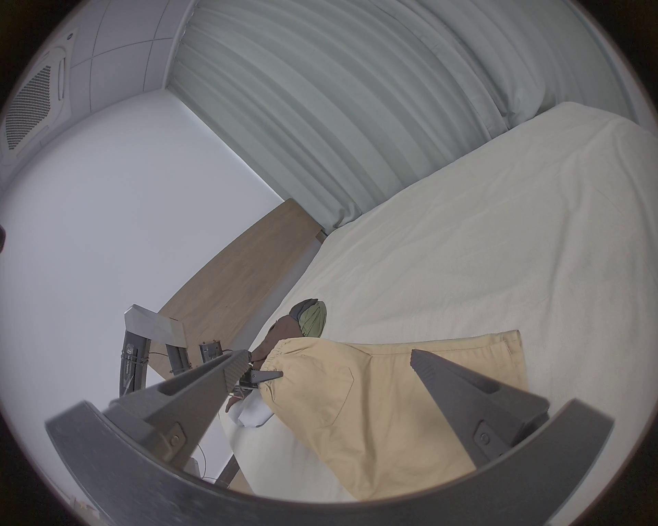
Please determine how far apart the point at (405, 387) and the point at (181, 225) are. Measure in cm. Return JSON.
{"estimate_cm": 134.0}

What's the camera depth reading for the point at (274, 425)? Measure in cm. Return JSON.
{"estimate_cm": 33.7}

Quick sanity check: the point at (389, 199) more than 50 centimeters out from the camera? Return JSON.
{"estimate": true}

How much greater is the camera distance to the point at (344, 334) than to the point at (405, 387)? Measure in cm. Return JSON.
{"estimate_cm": 23.2}

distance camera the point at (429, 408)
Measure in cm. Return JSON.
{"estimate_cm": 16.8}

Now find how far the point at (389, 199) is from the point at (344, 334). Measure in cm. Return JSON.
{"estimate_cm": 94.7}

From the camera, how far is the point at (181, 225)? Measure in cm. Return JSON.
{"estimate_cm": 92.3}

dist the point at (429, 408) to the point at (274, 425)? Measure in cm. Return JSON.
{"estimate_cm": 38.1}

